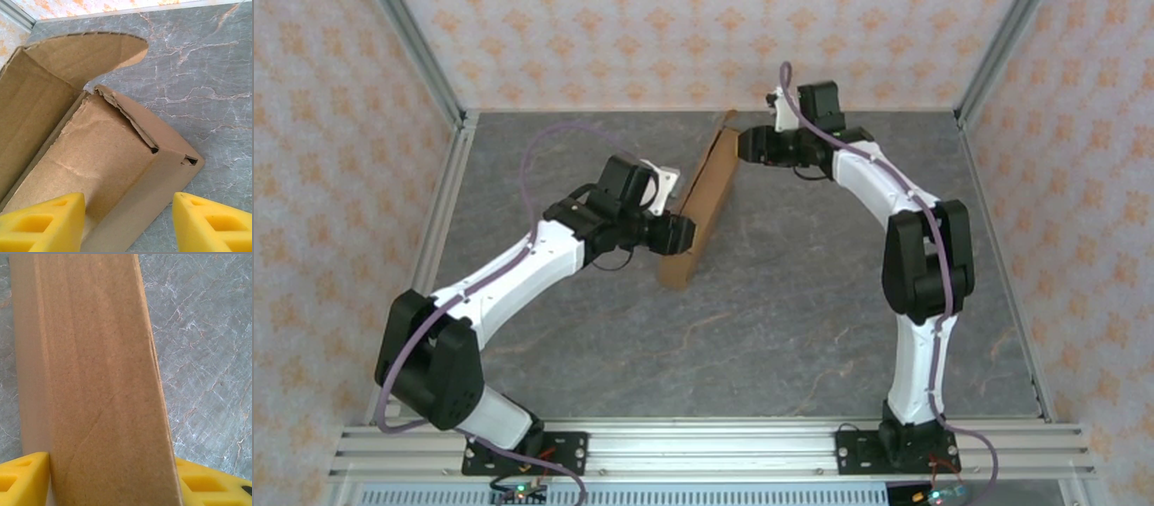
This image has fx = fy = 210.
* **the box located at (92, 361) distance from fingertips (m):** 0.046
